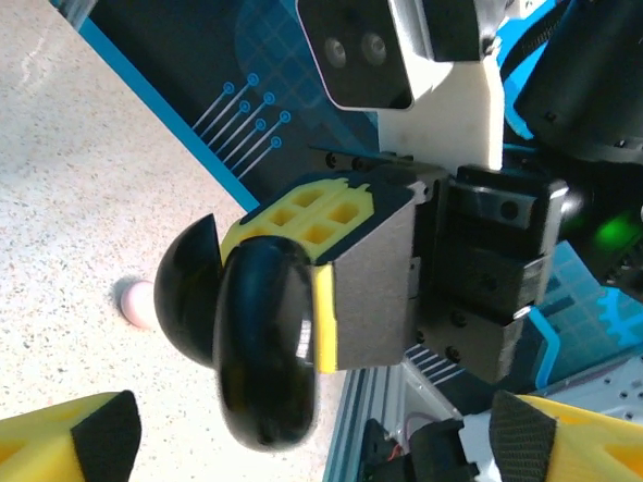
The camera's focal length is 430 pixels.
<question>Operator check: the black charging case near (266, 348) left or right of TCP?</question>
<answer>left</answer>
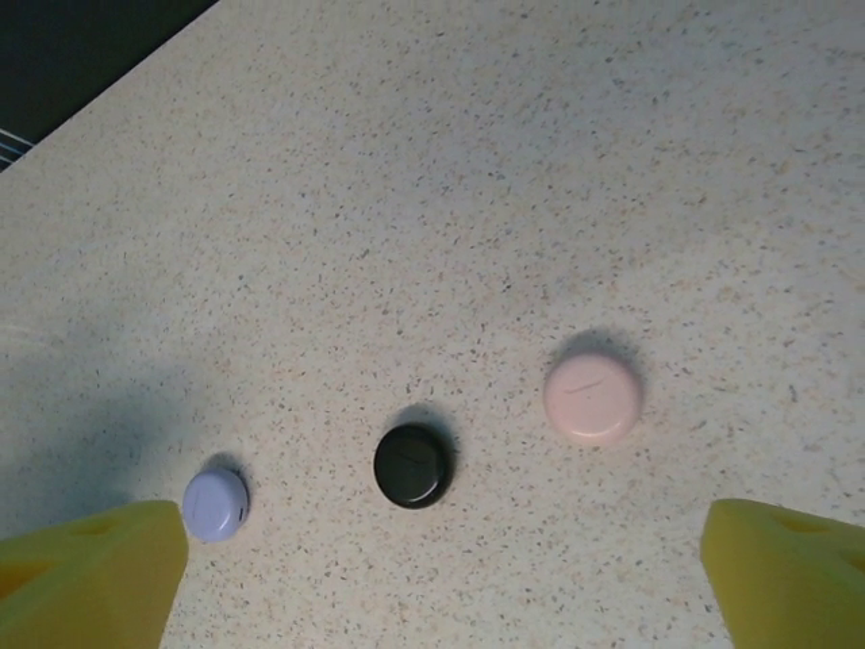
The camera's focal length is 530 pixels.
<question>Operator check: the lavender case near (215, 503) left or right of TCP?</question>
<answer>left</answer>
